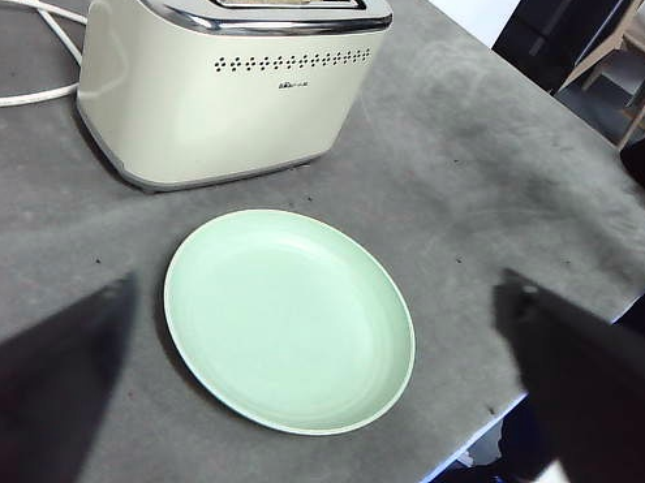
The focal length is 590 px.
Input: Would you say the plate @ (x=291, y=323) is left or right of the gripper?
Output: Left
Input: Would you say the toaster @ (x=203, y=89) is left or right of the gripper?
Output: Left
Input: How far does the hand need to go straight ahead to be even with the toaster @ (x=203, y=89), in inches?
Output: 12.8 in
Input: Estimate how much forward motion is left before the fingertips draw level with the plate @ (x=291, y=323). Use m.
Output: 0.279 m
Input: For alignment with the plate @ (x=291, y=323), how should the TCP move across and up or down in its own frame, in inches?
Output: 0.9 in left, 8.0 in down
